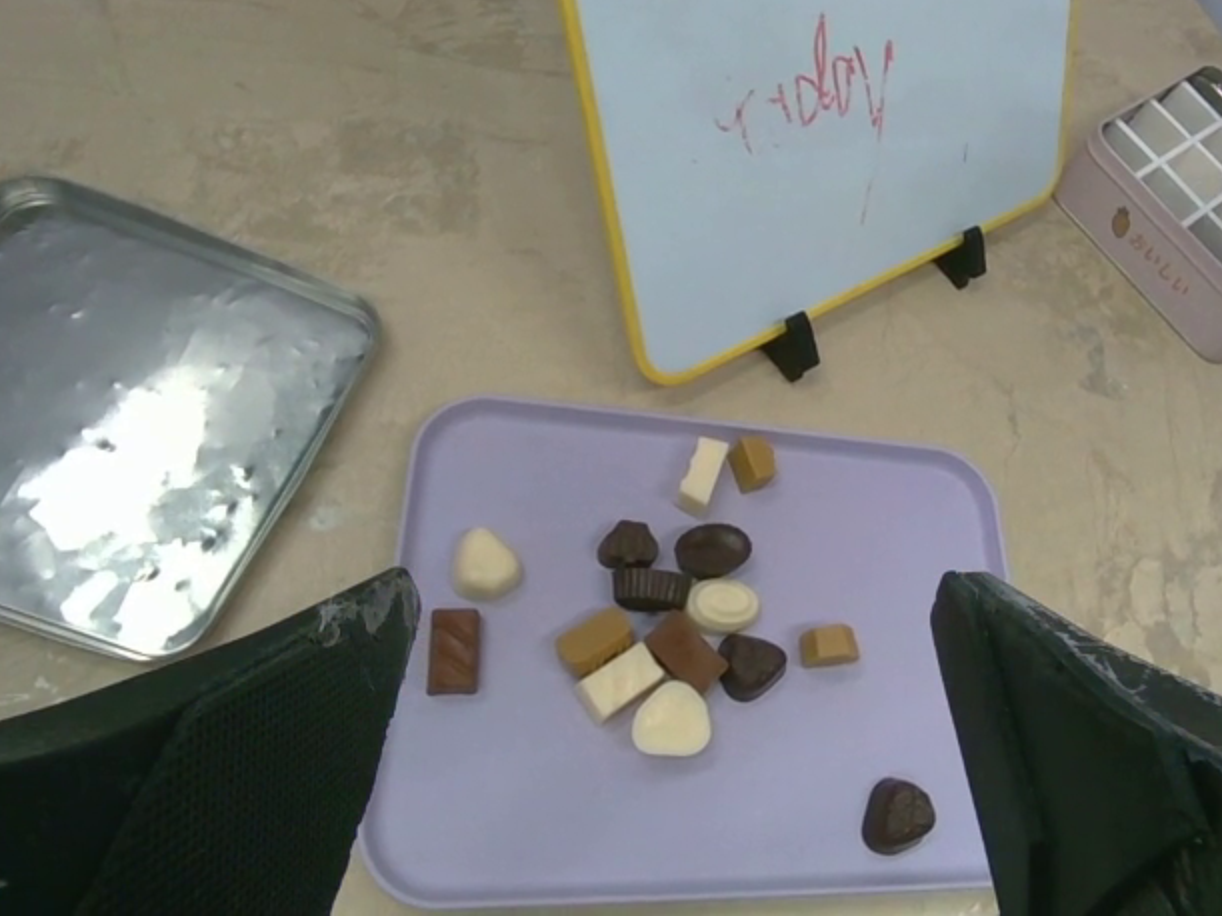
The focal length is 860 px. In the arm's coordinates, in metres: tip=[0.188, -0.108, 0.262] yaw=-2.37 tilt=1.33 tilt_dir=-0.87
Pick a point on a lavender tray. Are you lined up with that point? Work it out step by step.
Lavender tray: at (529, 815)
Going straight down, the gripper lands at: (557, 771)
Error right in the picture: about -0.010 m
Error up in the picture: about -0.017 m
Picture right, in the arm's axes = (cos(yaw), sin(yaw)) = (cos(-2.37), sin(-2.37)) = (-0.717, -0.697)
Picture up, in the arm's axes = (-sin(yaw), cos(yaw)) = (0.697, -0.717)
Move = error right * picture right + error up * picture up = -0.010 * (-0.717, -0.697) + (-0.017) * (0.697, -0.717) = (-0.005, 0.019) m
Goal = tip + move = (0.188, -0.108) + (-0.005, 0.019) = (0.183, -0.089) m
Length of the move = sqrt((-0.005)^2 + 0.019^2) = 0.01965 m
Lined up (within 0.02 m)? 0.01965 < 0.02, so yes
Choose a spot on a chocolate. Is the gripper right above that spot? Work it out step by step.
Chocolate: at (711, 551)
Going straight down, the gripper lands at: (557, 771)
Error right in the picture: about 0.059 m
Error up in the picture: about 0.098 m
Picture right, in the arm's axes = (cos(yaw), sin(yaw)) = (cos(-2.37), sin(-2.37)) = (-0.717, -0.697)
Picture up, in the arm's axes = (-sin(yaw), cos(yaw)) = (0.697, -0.717)
Move = error right * picture right + error up * picture up = 0.059 * (-0.717, -0.697) + 0.098 * (0.697, -0.717) = (0.026, -0.111) m
Goal = tip + move = (0.188, -0.108) + (0.026, -0.111) = (0.214, -0.219) m
Length of the move = sqrt(0.026^2 + (-0.111)^2) = 0.114 m
Lined up (within 0.02 m)? 0.114 >= 0.02, so no
